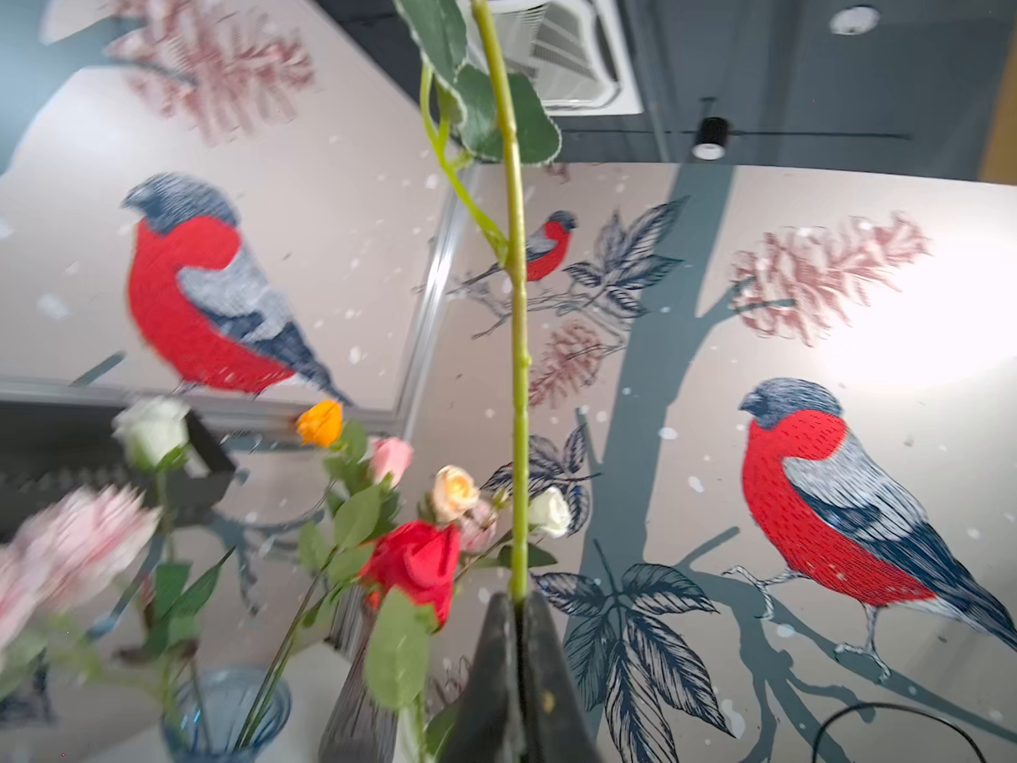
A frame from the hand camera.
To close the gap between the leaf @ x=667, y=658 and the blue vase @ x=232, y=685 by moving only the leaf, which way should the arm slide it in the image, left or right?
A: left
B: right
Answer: A
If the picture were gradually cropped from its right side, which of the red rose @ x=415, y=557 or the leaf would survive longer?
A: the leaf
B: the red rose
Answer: B
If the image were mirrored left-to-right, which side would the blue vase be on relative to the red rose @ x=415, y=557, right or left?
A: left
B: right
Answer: B
